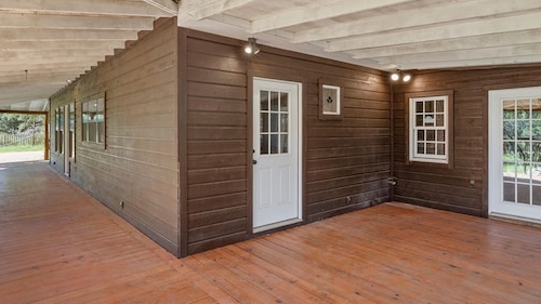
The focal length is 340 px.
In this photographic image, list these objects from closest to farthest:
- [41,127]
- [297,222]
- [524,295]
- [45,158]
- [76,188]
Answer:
1. [524,295]
2. [297,222]
3. [76,188]
4. [45,158]
5. [41,127]

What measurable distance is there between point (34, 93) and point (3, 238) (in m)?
7.76

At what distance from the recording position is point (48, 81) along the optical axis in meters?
7.61

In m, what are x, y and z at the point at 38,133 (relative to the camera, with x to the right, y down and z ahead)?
(-15.61, -1.25, 23.10)

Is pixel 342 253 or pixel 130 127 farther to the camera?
pixel 130 127

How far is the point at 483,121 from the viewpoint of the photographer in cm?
512

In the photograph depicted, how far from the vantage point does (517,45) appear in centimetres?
387

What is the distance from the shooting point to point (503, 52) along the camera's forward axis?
404 centimetres

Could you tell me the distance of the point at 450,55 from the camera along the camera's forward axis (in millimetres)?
4572

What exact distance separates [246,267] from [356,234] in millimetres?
1673

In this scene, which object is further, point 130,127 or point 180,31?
point 130,127

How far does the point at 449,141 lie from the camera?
17.9ft

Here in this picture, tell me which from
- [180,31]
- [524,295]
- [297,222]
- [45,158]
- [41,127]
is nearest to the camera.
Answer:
[524,295]

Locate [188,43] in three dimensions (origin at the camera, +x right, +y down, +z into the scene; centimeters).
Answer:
(-85, -113, 354)

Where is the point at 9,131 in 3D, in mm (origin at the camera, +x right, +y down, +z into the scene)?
(-18432, -1466, 24251)

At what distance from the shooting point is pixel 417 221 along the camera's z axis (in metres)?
4.92

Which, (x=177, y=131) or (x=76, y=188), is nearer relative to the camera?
(x=177, y=131)

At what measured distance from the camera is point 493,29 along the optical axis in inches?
122

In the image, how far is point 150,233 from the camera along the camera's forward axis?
4.13 meters

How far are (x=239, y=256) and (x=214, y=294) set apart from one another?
819mm

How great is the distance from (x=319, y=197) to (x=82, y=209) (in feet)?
12.5

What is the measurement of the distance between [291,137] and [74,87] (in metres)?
6.26

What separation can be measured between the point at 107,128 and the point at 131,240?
237 centimetres
